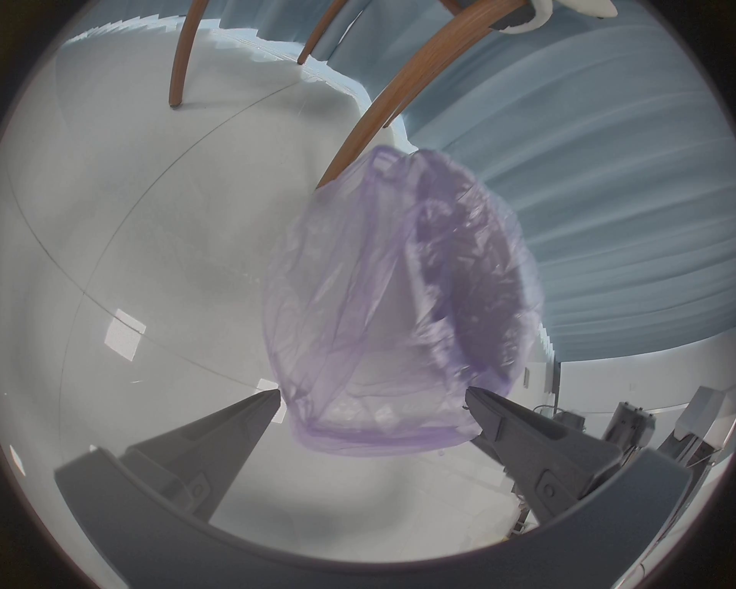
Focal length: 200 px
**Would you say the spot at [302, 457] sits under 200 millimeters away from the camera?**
No.

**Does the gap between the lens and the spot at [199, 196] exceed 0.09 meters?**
Yes.

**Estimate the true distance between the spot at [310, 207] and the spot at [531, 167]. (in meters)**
About 0.728 meters.

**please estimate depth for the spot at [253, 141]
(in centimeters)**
About 28.0 centimeters.

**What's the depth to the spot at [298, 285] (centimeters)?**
About 29.7 centimeters.

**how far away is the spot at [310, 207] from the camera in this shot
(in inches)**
About 12.7 inches.

